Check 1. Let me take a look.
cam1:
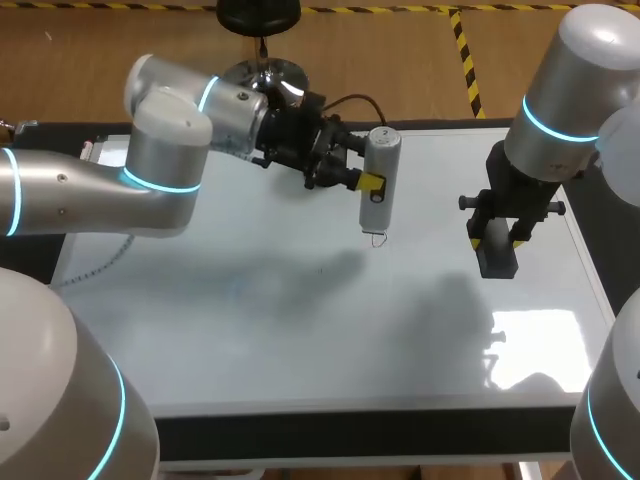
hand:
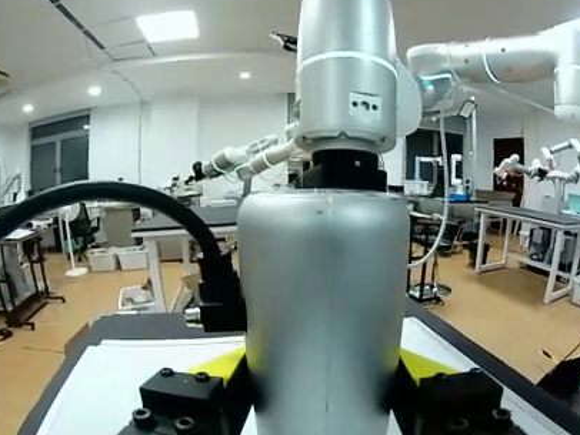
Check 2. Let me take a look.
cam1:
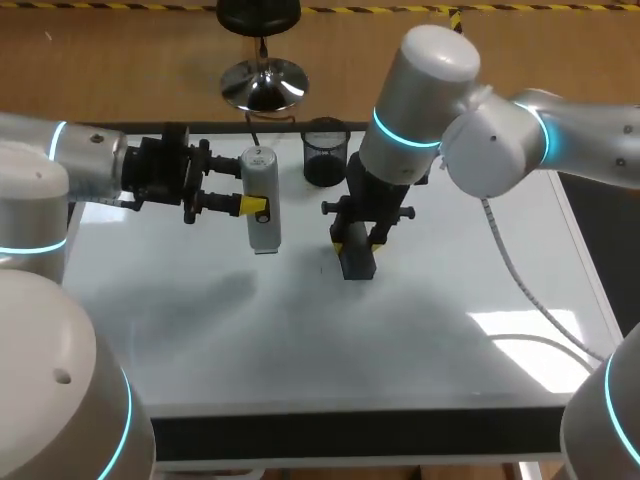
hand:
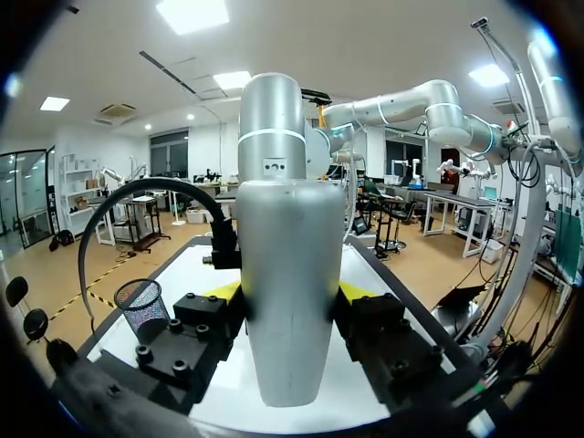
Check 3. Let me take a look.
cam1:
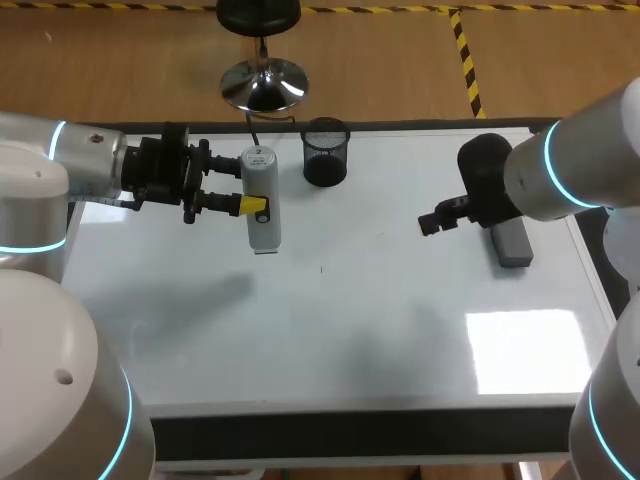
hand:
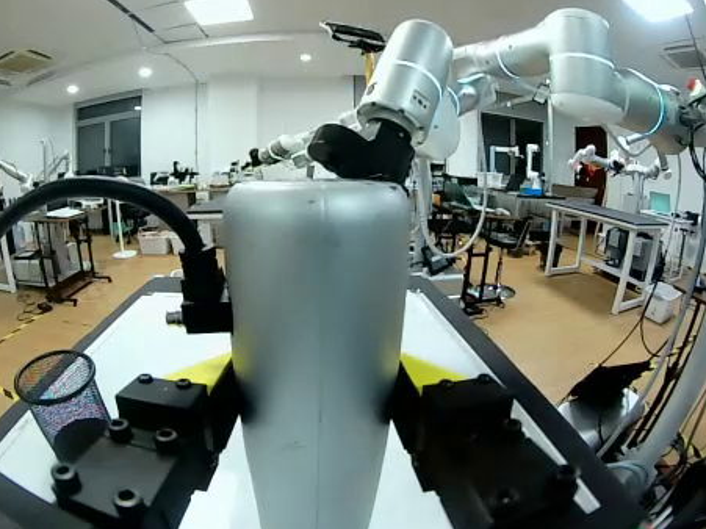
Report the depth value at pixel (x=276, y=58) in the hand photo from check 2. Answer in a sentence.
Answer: That's 2.05 m.
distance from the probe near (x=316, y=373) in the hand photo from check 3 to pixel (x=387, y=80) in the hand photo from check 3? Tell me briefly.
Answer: roughly 0.38 m
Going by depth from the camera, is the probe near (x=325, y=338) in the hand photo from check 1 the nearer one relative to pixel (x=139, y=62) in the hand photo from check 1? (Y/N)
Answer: Y
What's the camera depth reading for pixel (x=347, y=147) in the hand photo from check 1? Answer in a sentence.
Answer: The depth is 0.24 m.
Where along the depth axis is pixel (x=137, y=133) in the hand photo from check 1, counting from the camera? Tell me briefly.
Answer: 4.62 m from the camera.
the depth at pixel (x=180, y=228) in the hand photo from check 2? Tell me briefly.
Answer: Depth: 3.32 m.
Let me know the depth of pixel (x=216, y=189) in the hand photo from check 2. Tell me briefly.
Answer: Approximately 4.02 m.
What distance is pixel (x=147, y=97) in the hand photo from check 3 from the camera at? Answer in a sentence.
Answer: It's about 4.28 m away.
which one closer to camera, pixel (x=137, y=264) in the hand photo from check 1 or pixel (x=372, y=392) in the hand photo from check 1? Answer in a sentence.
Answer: It looks like pixel (x=372, y=392) in the hand photo from check 1 is nearer.
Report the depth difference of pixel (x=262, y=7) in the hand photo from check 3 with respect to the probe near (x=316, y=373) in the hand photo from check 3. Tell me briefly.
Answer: 2.32 m behind.
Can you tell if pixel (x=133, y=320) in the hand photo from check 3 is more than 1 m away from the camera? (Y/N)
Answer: N
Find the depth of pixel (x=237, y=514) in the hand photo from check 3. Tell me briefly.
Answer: Close to 0.20 m.
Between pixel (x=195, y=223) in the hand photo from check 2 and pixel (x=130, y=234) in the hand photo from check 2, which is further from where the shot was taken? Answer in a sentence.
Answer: Pixel (x=195, y=223) in the hand photo from check 2, it's more distant.
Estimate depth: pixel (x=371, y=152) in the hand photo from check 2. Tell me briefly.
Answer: 5.05 m.
